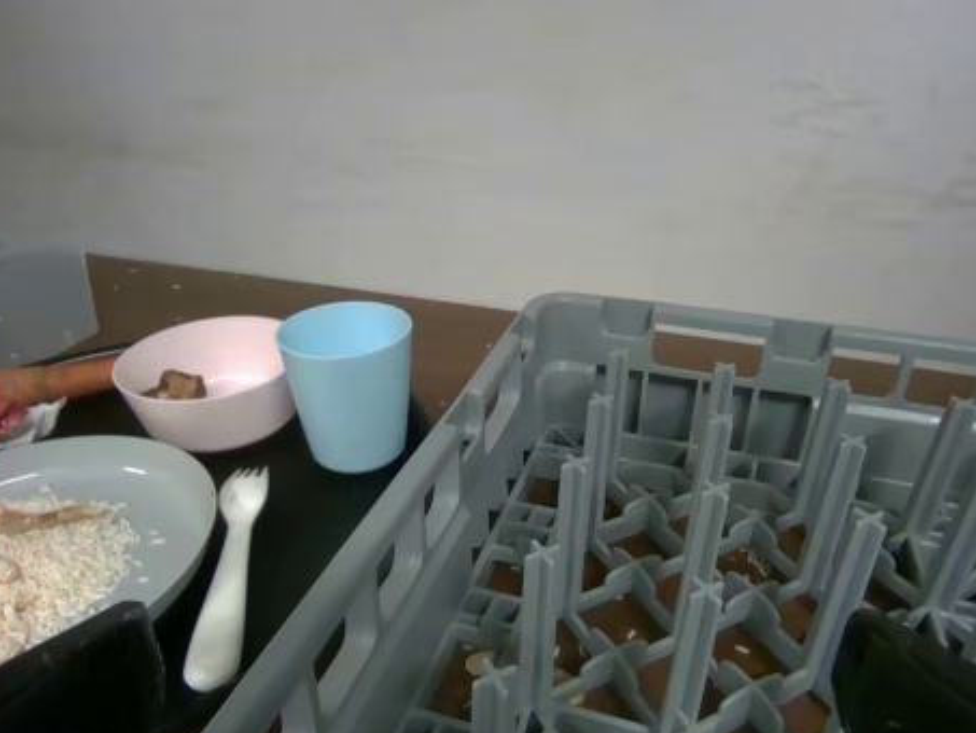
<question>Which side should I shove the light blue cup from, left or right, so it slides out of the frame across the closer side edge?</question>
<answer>right</answer>
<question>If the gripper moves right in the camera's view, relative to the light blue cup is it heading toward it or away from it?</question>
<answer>away from it</answer>
